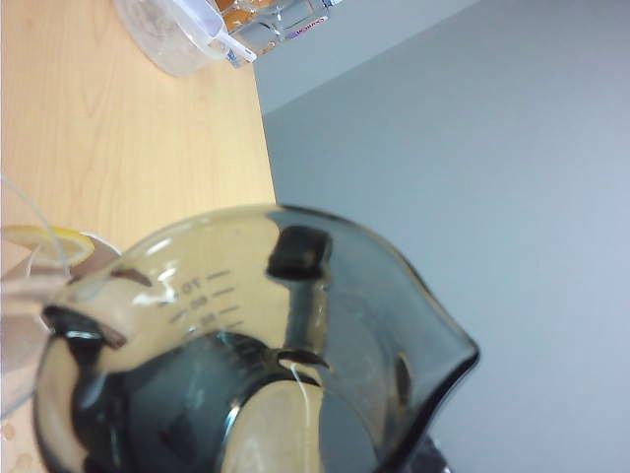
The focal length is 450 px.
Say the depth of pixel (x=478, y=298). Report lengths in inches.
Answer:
58.6 in
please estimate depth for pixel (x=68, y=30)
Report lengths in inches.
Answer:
18.3 in
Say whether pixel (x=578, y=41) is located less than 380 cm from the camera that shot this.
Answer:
yes
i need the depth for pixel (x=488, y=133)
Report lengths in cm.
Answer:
173.8 cm
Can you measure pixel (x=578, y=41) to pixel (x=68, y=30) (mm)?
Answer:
1838 mm
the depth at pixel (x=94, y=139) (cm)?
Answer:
44.0 cm
